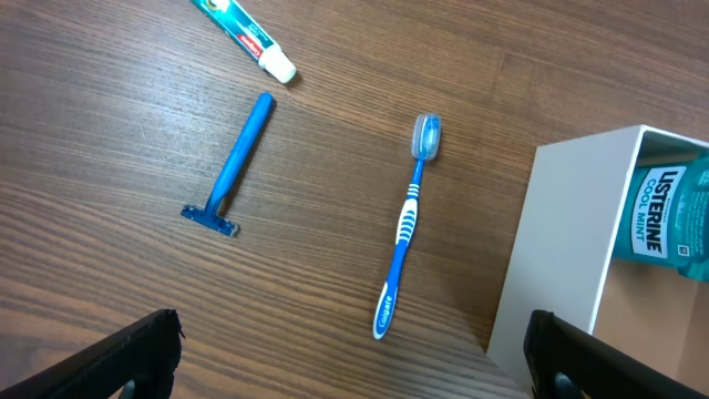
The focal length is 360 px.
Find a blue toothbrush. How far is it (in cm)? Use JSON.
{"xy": [427, 128], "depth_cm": 27.7}
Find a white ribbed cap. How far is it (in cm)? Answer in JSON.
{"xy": [274, 61], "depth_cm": 26.8}
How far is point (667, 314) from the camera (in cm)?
32.0
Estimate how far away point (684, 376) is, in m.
0.32
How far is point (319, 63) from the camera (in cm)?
29.0
